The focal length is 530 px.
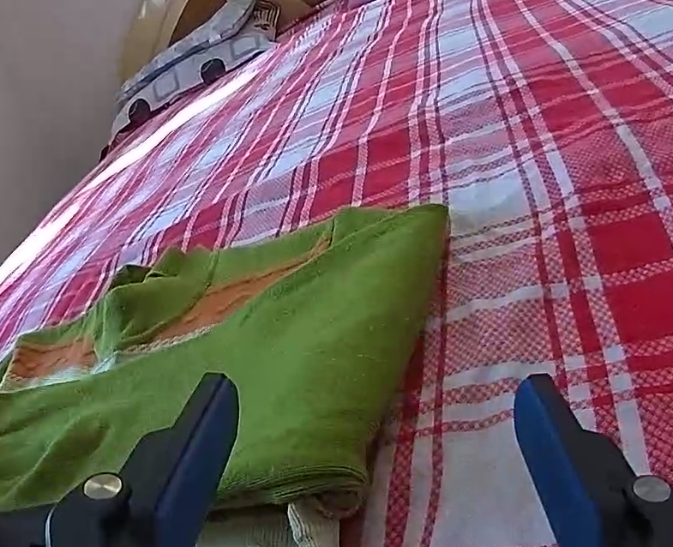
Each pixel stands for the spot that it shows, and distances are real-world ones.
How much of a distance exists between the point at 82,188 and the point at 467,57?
3.304 ft

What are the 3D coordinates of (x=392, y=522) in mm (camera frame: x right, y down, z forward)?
(16, 76, 148)

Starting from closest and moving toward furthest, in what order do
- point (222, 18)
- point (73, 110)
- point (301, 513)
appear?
point (301, 513) < point (222, 18) < point (73, 110)

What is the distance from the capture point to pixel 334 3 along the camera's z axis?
1.427 m

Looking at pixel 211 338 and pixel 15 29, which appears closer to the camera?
pixel 211 338

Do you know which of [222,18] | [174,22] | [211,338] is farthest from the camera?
[174,22]

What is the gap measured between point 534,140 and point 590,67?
0.094 m

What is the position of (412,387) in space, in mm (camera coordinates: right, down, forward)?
(28, 43, 192)

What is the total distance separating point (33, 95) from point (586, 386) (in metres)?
2.448

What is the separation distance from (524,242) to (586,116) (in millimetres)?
108

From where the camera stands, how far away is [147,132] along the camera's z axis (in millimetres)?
1239

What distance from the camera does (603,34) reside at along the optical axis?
13.30 inches

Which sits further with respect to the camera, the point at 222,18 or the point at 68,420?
the point at 222,18

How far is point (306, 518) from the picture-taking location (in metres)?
0.148

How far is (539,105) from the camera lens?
30.6 centimetres

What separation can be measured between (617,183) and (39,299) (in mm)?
595

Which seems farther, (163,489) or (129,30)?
(129,30)

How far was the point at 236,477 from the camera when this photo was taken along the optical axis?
160 mm

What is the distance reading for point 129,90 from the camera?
1498mm

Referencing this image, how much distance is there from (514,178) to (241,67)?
48.22 inches

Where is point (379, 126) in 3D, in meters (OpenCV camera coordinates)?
(0.034, -0.119, 0.415)

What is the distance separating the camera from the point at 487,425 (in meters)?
0.161

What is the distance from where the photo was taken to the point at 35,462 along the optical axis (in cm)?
25.4
